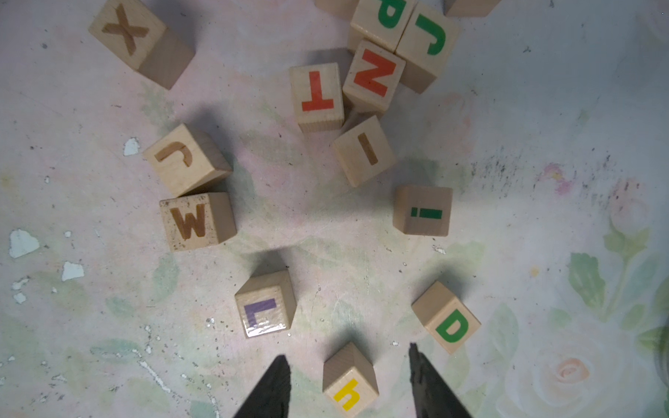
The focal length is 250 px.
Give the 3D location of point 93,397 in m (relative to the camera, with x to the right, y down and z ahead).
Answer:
(-0.186, 0.136, 0.194)

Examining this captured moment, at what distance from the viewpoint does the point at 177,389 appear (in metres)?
0.195

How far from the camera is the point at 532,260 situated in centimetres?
19.3

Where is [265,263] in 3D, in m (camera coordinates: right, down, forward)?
(-0.051, 0.038, 0.187)

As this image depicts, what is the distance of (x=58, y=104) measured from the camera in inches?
6.91

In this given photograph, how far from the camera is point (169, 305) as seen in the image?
189 millimetres

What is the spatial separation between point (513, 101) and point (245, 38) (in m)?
0.194

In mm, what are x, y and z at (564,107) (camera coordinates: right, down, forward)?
(172, -71, 183)

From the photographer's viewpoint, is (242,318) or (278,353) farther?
(278,353)

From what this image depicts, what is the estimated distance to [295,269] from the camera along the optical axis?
0.188 metres

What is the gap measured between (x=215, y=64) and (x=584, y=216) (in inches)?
11.64

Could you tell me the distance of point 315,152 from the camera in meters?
0.181

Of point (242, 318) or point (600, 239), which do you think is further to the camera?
point (600, 239)

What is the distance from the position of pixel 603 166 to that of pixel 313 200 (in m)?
0.226

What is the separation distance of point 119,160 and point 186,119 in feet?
0.176

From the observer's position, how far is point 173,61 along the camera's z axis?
0.163m

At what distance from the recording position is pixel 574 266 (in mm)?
195

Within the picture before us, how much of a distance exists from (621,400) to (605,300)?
9.6 centimetres

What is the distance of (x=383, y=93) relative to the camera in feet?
0.494

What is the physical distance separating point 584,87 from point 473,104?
8.6 centimetres

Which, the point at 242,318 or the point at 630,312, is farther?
the point at 630,312
